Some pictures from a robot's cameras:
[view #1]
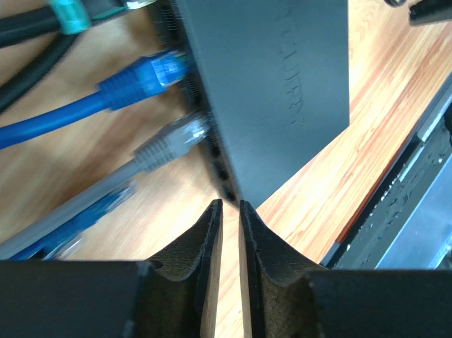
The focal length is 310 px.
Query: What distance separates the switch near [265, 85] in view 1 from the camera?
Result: about 142 mm
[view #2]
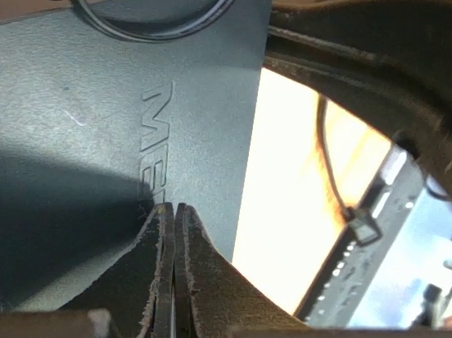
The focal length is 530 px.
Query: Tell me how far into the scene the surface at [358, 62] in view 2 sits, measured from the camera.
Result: about 146 mm
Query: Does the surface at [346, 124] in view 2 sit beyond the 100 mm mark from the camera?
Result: yes
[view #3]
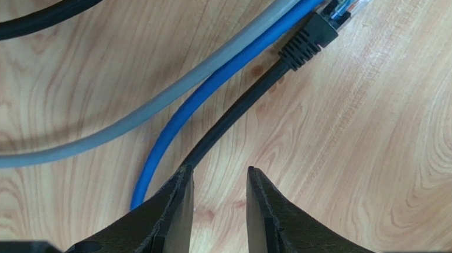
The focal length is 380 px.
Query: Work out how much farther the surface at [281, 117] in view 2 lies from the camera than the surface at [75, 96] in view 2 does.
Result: about 148 mm
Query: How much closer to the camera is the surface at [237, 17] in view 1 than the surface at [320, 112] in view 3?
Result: 60 mm
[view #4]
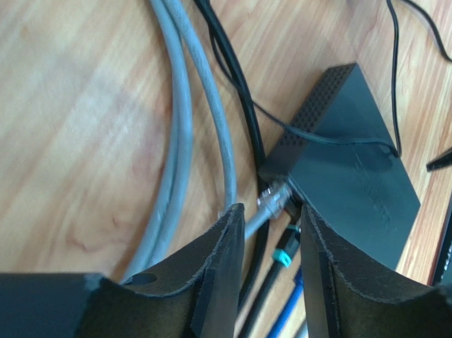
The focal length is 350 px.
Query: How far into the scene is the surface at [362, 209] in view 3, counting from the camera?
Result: about 213 mm
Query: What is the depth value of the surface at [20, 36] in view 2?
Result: about 88 mm
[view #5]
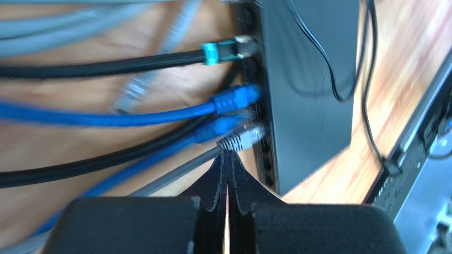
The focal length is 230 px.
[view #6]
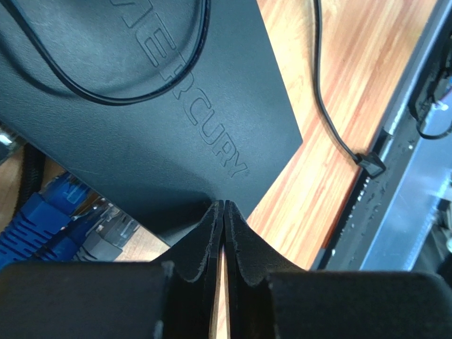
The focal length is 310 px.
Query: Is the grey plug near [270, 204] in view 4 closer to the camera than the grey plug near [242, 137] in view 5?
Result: no
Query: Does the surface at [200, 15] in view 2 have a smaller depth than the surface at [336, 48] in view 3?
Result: yes
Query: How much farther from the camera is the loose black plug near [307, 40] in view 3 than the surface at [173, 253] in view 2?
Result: 46 mm
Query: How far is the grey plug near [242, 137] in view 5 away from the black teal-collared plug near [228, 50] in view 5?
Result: about 56 mm
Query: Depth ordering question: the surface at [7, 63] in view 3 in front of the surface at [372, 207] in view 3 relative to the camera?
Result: yes
